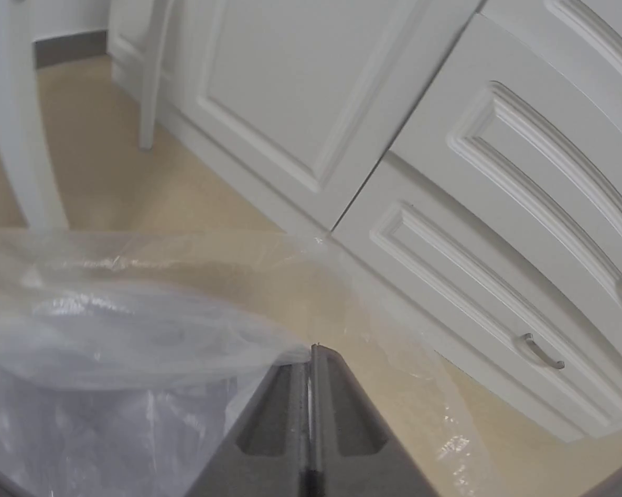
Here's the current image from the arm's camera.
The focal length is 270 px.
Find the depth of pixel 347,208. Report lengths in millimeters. 413 mm
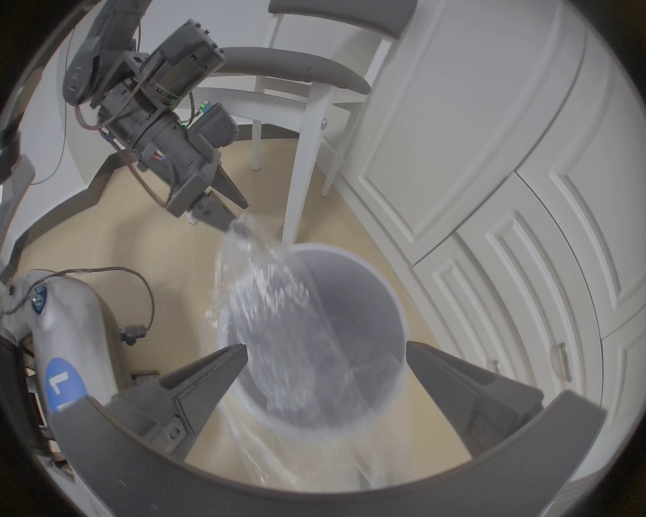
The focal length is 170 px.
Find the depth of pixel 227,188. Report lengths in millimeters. 217 mm
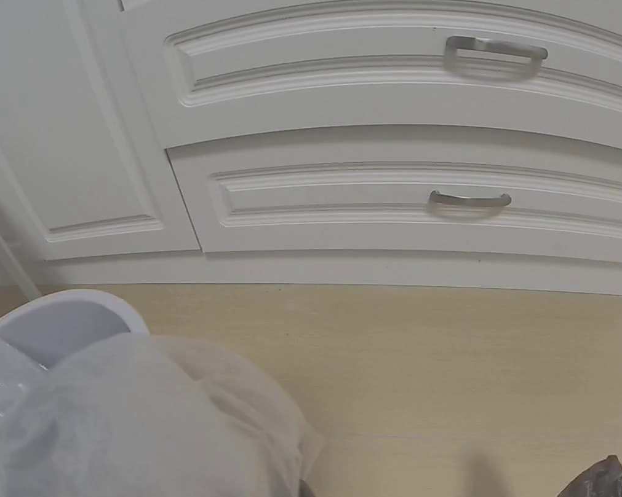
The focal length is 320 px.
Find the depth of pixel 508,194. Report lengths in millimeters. 398 mm
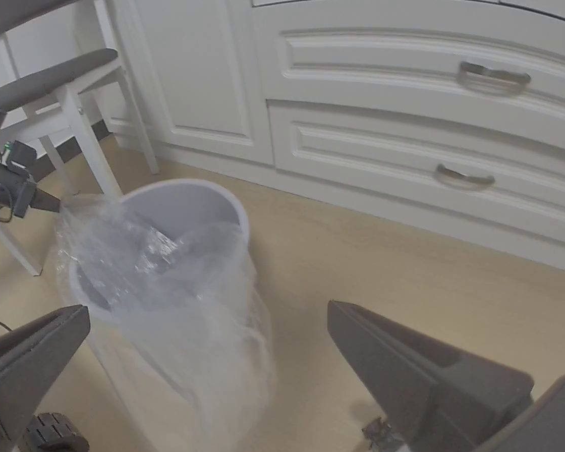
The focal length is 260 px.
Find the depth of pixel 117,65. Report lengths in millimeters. 488 mm
